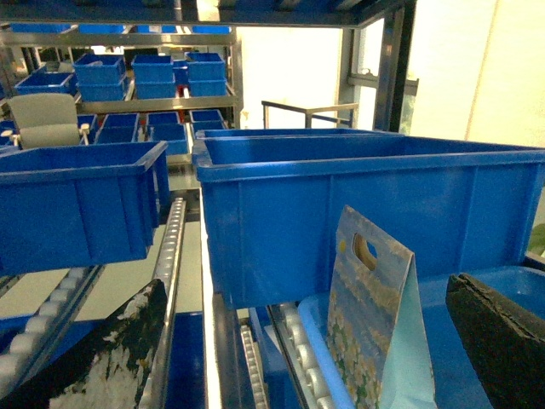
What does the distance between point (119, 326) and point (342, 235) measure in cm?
26.2

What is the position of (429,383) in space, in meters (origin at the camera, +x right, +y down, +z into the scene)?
(0.110, 0.125, 0.246)

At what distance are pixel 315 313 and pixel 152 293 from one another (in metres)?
0.319

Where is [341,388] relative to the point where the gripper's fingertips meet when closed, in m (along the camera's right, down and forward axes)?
(0.041, 0.118, 0.169)

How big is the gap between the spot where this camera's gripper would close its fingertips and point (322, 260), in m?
0.304

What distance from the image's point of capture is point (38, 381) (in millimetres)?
63

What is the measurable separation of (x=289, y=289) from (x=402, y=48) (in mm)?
710

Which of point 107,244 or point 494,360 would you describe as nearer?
point 494,360

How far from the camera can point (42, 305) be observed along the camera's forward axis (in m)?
0.470

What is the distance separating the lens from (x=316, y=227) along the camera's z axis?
384 millimetres

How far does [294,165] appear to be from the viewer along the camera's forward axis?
34.8cm

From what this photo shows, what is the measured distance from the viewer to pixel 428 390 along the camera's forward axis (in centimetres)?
24.9

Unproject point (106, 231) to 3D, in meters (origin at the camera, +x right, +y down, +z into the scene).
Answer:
(-0.291, 0.032, 0.573)

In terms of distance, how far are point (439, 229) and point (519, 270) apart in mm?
127

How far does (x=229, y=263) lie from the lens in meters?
0.373

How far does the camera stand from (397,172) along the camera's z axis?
38.6cm

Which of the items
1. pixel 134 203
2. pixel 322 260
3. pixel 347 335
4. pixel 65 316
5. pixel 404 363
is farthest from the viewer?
pixel 134 203

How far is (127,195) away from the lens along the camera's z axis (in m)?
0.563

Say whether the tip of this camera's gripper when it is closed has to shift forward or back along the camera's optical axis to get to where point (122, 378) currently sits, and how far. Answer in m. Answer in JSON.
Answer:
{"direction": "back", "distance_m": 0.025}

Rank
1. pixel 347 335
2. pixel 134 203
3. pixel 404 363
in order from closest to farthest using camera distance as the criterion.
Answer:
pixel 404 363 → pixel 347 335 → pixel 134 203

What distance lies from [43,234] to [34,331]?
0.188 m

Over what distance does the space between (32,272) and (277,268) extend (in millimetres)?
450

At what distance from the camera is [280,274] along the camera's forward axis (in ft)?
1.291

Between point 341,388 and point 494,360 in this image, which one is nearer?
point 494,360

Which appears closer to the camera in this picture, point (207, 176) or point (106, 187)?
point (207, 176)

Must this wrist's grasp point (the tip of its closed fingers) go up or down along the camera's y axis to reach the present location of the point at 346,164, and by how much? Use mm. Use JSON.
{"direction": "up", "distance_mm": 73}

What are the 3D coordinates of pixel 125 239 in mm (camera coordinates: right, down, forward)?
(-263, 47, 585)
